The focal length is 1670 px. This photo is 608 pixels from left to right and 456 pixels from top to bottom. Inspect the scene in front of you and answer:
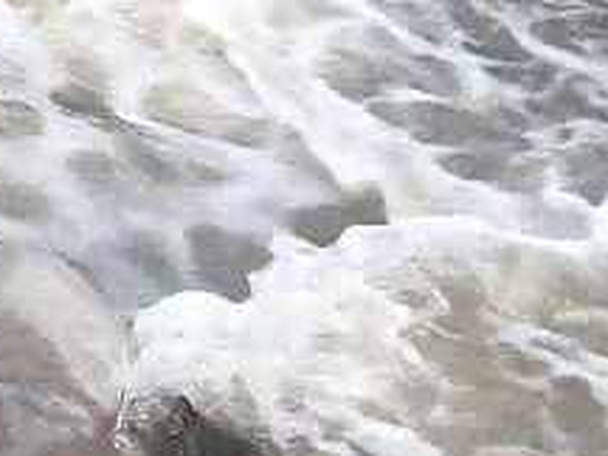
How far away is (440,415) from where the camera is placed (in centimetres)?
412

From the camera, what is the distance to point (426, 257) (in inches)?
185

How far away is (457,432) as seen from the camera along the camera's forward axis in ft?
13.4

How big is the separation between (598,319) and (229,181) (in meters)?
1.22

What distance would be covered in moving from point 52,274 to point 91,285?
11 cm

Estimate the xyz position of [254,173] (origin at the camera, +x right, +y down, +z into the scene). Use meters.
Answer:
(-0.15, -0.17, 5.14)

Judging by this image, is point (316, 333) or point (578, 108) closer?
point (316, 333)

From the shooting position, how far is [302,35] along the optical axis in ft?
19.7

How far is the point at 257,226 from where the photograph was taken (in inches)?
192

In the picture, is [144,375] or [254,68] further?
[254,68]

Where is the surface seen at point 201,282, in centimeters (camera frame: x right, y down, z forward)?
(-28, 15, 459)

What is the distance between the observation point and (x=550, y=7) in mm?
6287

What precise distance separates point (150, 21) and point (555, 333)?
217cm

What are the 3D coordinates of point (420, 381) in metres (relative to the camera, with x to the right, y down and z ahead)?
(0.29, 0.38, 4.20)

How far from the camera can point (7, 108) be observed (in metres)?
5.25

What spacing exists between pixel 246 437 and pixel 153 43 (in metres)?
2.20

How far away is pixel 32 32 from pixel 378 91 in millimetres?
1211

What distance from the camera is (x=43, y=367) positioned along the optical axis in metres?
4.10

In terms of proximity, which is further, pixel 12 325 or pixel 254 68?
pixel 254 68

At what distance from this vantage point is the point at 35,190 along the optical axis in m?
4.85

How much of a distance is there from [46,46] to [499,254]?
183cm
